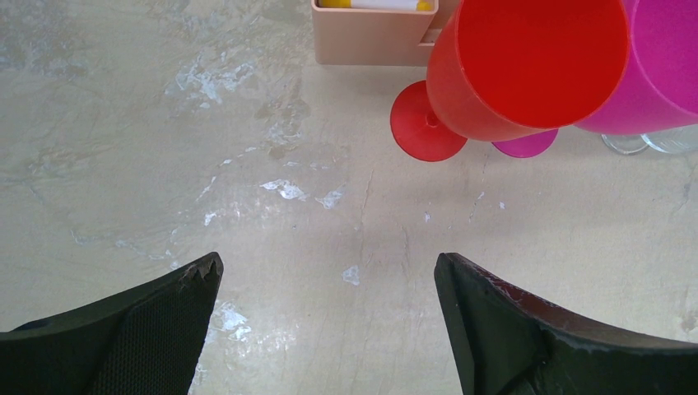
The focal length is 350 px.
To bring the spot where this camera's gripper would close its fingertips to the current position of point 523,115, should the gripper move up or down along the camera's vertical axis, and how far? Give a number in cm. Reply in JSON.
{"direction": "up", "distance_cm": 6.3}

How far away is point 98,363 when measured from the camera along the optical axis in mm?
76

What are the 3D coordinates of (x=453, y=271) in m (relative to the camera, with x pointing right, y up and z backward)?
(0.040, -0.028, -0.141)

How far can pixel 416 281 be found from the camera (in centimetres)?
31.7

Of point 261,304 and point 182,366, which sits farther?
point 261,304

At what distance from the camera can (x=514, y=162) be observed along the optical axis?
12.87 inches

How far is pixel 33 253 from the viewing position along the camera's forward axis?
11.56 inches

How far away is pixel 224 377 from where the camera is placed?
0.303 meters

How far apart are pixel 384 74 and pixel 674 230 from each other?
316 millimetres

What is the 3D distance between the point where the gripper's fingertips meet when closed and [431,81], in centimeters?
11.4

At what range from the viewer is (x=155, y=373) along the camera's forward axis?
0.320 ft

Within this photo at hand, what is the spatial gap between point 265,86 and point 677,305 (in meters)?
0.439

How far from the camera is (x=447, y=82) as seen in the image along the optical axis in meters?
0.171

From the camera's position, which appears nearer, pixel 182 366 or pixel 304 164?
pixel 182 366

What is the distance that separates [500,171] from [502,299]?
0.827 feet

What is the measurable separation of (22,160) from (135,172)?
9.2cm

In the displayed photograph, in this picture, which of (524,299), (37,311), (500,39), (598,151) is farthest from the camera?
(598,151)

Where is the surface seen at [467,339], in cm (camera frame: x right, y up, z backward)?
(4.0, -4.9, -12.4)

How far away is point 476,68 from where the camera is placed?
0.154 metres

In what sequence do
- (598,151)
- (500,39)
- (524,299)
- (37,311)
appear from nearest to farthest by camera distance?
(524,299) → (500,39) → (37,311) → (598,151)

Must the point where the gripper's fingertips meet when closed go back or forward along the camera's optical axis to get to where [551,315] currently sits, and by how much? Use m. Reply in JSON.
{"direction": "back", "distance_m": 0.064}

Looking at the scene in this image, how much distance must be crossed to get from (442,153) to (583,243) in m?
0.160

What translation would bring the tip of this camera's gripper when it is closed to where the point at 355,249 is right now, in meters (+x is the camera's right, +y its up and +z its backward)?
(0.009, -0.018, -0.166)

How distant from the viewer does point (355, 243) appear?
1.030 feet

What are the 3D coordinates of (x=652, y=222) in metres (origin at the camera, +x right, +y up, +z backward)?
(0.286, -0.021, -0.336)

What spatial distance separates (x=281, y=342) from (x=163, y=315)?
225mm
